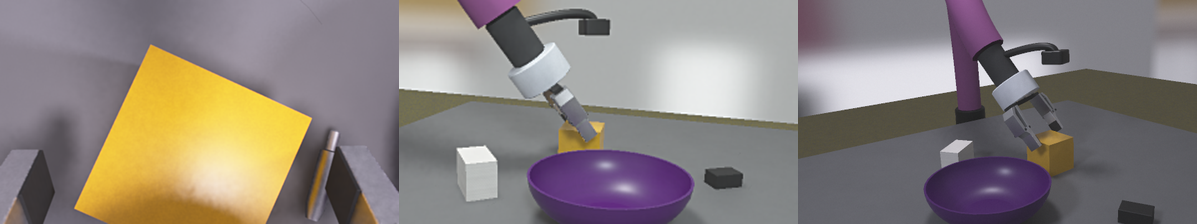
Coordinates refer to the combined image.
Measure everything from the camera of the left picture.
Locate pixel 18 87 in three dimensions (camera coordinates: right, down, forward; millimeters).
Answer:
(-89, -12, 192)

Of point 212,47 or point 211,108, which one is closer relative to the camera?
point 211,108

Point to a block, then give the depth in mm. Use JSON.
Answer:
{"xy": [192, 150], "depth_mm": 133}

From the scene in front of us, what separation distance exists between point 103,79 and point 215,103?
0.08m

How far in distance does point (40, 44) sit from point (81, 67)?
0.02 meters

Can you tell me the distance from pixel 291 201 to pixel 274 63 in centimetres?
7.0

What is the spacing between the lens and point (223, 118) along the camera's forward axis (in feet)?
0.44

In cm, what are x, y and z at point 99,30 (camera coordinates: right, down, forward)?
(-5.0, -4.1, 19.5)

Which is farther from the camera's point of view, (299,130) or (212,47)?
(212,47)

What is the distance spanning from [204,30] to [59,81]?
0.251ft

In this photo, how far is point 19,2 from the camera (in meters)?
0.19

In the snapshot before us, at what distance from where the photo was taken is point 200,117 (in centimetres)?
13.4

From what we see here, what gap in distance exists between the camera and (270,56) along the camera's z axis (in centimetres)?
19.8

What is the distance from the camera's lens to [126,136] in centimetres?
13.3

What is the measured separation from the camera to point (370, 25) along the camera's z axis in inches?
7.88

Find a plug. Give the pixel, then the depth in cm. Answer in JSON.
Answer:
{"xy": [320, 177], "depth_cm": 18.7}

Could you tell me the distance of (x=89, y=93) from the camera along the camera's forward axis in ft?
0.63

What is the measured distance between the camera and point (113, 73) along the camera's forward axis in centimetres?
19.4

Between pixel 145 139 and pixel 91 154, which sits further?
pixel 91 154
